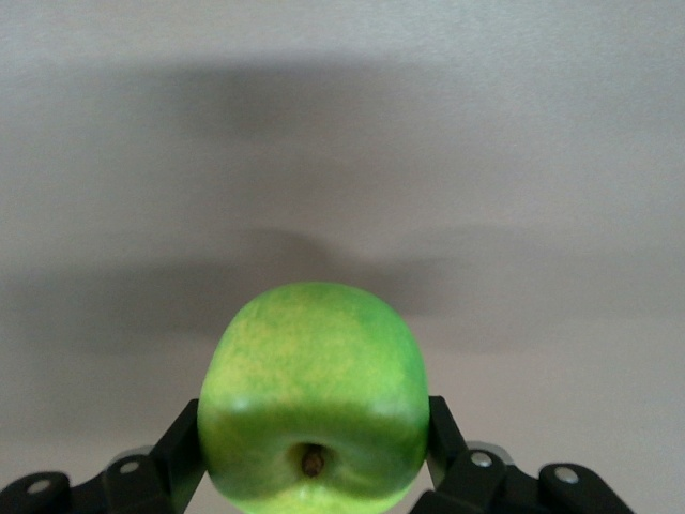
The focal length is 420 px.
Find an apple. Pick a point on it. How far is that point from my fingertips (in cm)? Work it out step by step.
Where the fingertips would meet: pixel (317, 409), depth ≈ 16.4 cm
Apple: pixel (313, 409), depth ≈ 11.6 cm
Forward = object depth - fingertip depth = 11.6 - 16.4 = -4.8 cm
Right of the fingertips ≈ 0.2 cm
Down from the fingertips ≈ -1.7 cm
Distance = sqrt(forward^2 + right^2 + down^2) = sqrt((-4.8)^2 + 0.2^2 + (-1.7)^2) = 5.1 cm
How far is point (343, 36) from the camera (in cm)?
17.9
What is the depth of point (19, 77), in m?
0.191
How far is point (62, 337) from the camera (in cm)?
25.4
